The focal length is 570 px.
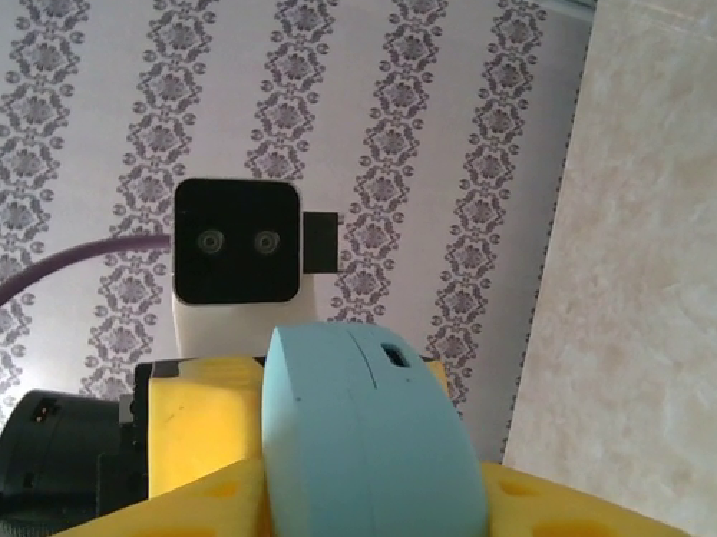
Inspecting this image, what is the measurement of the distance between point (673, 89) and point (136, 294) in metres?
0.60

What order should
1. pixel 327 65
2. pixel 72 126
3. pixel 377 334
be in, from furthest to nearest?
pixel 327 65 > pixel 72 126 > pixel 377 334

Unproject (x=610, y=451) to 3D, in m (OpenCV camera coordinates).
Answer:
(0.226, 0.165, 0.499)

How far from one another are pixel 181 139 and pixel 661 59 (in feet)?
1.70

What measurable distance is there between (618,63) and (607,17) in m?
0.08

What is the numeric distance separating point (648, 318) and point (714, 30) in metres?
0.25

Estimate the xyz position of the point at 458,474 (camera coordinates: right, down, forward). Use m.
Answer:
(0.014, 0.028, 0.076)

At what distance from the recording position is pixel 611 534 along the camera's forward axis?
0.227ft

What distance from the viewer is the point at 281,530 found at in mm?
78

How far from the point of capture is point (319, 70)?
69.2cm

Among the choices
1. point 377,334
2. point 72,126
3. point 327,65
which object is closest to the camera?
point 377,334

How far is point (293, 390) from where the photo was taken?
8.0 cm

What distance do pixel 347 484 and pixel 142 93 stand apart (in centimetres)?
67.4

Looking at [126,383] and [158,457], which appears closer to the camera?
[158,457]

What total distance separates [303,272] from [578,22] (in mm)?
707

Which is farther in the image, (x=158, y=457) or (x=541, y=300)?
(x=541, y=300)

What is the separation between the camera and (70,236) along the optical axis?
2.125 feet

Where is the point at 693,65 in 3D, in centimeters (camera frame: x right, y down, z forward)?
(29.6, -18.0, 49.2)

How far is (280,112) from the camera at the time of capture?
68.6 centimetres

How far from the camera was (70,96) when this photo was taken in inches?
25.22

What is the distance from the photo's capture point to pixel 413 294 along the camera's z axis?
727 millimetres

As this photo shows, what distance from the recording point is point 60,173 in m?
0.64
